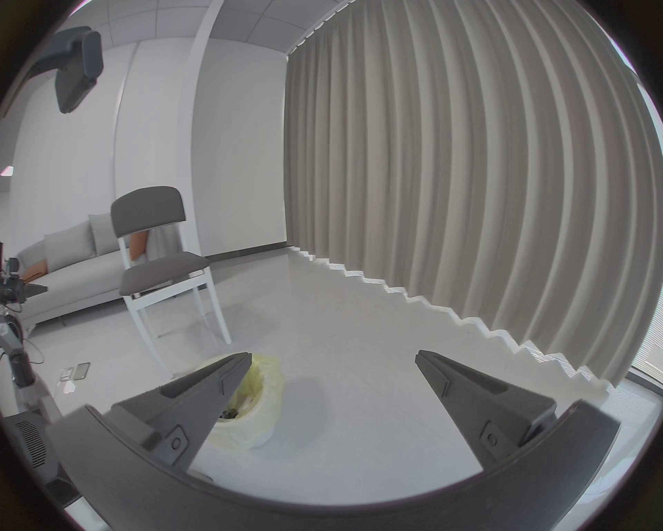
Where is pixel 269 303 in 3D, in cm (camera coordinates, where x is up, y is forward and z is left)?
(-25.4, 117.9, 42.8)

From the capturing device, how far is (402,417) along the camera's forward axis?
1.556 ft

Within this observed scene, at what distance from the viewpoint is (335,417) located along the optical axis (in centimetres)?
49.3

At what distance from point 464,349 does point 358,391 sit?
1.968 ft

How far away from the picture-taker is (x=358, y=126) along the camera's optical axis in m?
1.199

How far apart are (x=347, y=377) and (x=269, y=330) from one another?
0.490 meters

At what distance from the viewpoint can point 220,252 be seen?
1.977 metres

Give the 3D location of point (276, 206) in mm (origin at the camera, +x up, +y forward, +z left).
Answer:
(794, 2288, 740)

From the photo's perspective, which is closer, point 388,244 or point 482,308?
point 482,308

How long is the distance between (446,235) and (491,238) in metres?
0.251

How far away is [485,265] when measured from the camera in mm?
781

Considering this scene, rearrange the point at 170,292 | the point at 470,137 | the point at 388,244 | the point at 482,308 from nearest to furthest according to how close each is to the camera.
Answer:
the point at 170,292 < the point at 470,137 < the point at 482,308 < the point at 388,244

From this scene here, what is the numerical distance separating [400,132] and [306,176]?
1.138 m

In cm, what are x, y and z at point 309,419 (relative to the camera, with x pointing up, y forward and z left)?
(-51.5, 48.4, 7.6)

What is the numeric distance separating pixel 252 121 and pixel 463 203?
2.414 meters

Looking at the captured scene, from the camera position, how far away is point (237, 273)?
165.0cm

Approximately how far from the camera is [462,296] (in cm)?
91.6

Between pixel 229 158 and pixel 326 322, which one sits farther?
pixel 229 158

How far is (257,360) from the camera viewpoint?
459 millimetres

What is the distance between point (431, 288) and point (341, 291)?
25.14 inches

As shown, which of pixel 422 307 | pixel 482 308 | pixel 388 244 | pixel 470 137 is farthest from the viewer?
pixel 388 244

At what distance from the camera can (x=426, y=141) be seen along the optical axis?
0.841 metres

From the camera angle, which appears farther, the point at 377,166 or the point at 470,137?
the point at 377,166
